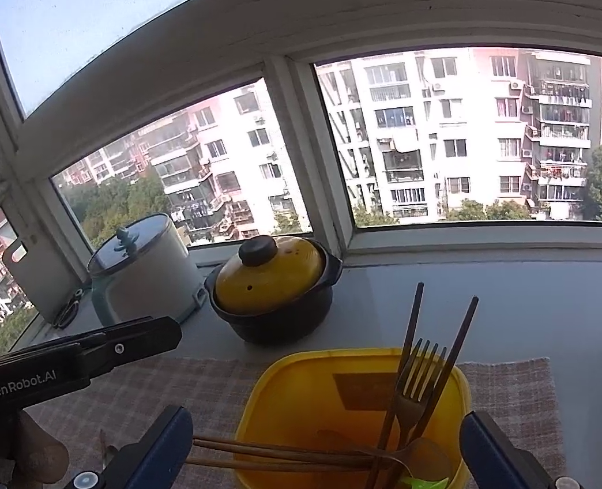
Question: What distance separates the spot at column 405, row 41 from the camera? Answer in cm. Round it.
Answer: approximately 38 centimetres

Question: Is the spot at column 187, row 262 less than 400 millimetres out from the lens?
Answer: no

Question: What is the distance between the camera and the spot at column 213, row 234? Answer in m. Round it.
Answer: approximately 0.71 metres

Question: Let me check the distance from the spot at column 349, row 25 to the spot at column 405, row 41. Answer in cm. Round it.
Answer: approximately 7 centimetres

